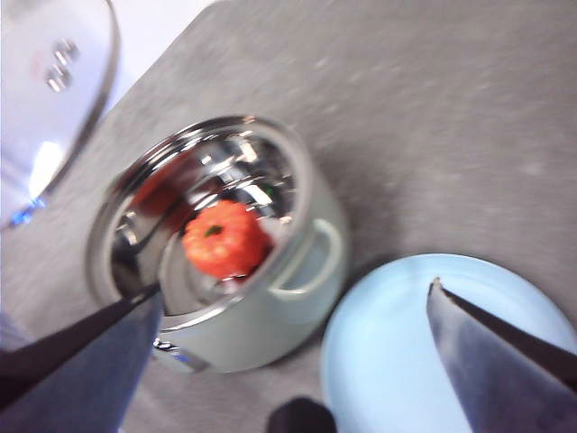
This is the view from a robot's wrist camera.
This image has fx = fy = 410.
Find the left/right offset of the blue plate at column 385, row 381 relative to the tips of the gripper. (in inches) Maybe 3.1 in right.
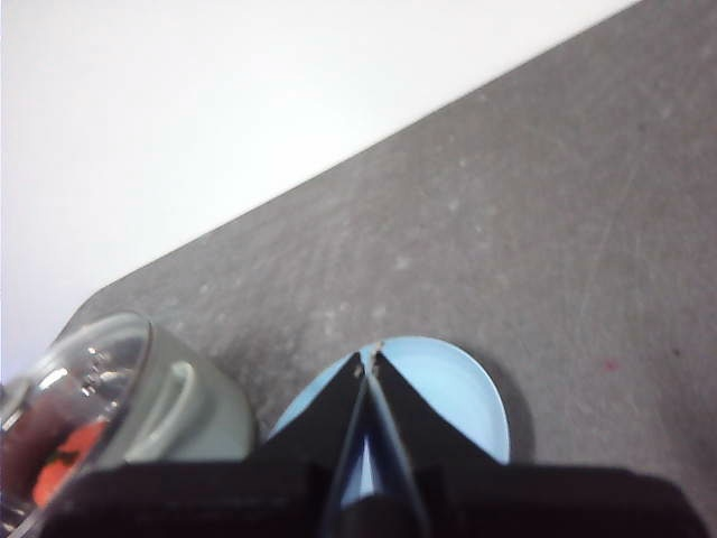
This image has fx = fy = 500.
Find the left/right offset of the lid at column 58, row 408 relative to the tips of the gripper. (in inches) Maybe 11.2 in left.
